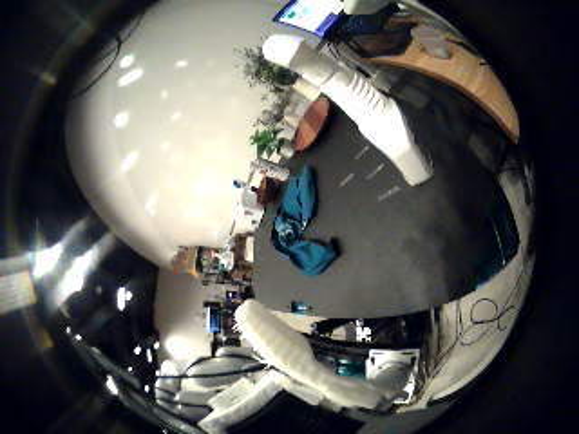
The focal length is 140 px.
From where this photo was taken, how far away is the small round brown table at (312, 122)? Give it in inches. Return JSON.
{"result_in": 21.1}
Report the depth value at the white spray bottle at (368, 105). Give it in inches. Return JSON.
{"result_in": 3.7}
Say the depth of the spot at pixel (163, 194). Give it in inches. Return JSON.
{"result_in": 44.4}
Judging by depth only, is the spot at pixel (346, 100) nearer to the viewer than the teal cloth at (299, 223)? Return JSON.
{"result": true}
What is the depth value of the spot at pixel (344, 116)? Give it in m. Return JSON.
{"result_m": 0.377}
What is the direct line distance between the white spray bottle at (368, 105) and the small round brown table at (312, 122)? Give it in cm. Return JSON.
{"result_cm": 54.3}
